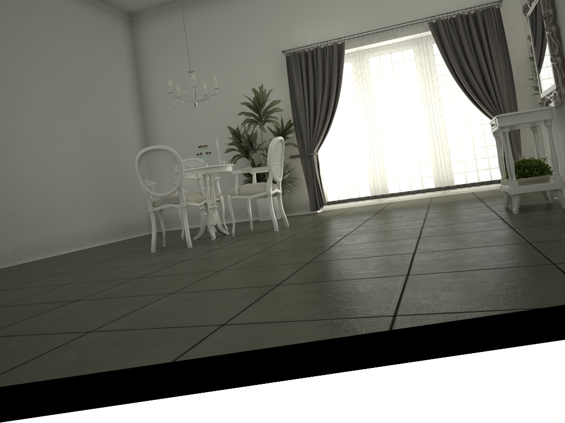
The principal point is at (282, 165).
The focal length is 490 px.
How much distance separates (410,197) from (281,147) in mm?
2884

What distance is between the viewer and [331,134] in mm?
7719

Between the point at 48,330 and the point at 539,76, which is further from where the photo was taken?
the point at 539,76

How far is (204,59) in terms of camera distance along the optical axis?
850 centimetres

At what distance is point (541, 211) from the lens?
12.4 ft

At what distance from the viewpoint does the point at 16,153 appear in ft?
20.1

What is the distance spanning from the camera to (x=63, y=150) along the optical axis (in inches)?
272

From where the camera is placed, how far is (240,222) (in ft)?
26.3

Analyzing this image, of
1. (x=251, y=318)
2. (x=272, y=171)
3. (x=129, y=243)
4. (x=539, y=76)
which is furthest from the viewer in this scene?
(x=129, y=243)

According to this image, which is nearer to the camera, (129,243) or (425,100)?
(129,243)

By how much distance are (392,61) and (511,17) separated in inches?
69.1

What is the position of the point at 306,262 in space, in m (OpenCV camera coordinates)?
(0.14, 0.58, 2.91)

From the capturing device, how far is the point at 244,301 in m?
2.11

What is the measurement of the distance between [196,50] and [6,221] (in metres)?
4.23

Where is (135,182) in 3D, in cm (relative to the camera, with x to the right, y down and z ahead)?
(-253, 29, 839)

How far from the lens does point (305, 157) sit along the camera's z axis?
7681 mm

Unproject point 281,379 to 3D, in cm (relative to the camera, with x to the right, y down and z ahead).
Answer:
(0, 63, 144)

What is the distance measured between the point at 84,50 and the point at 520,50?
258 inches

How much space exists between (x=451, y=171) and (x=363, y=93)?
1768 mm

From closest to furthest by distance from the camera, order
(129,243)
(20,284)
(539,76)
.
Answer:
(20,284)
(539,76)
(129,243)

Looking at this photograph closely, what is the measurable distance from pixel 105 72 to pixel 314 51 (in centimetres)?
347

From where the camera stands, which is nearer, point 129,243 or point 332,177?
point 129,243

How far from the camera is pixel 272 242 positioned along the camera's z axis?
4.34 metres
